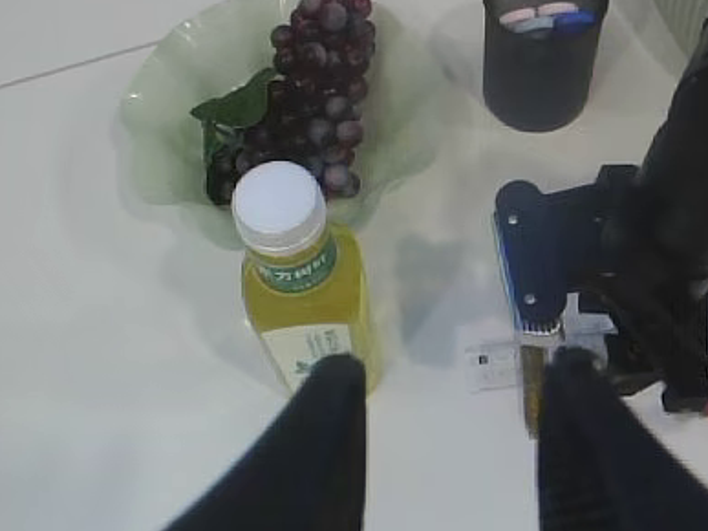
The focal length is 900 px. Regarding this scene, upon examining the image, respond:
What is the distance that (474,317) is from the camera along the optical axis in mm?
585

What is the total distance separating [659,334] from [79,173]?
0.43 meters

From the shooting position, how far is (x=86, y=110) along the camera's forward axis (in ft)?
2.28

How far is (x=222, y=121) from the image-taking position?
610mm

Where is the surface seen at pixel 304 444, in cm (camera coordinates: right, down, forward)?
(-0.5, 1.8, 9.6)

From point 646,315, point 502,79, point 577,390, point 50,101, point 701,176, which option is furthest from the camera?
point 50,101

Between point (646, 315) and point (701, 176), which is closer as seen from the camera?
point (701, 176)

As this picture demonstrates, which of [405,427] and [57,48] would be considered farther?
[57,48]

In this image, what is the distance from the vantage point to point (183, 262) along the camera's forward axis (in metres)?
0.63

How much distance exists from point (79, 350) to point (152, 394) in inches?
2.35

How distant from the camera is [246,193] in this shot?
0.41m

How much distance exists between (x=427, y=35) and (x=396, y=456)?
1.083ft

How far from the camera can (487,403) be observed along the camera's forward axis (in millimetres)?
560

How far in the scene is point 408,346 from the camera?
0.58 meters

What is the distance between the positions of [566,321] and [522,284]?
12.8cm

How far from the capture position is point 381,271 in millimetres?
608

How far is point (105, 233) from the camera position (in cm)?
64.5

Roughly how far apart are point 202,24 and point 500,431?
0.36m

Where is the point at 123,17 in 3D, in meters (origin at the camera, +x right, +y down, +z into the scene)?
(-0.186, -0.201, 0.737)

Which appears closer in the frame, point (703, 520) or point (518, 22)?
point (703, 520)

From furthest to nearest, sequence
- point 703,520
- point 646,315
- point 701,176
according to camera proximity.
point 646,315 → point 701,176 → point 703,520

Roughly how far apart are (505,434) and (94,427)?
25.1 centimetres

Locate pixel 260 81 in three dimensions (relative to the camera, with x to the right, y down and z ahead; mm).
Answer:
(-64, -126, 615)
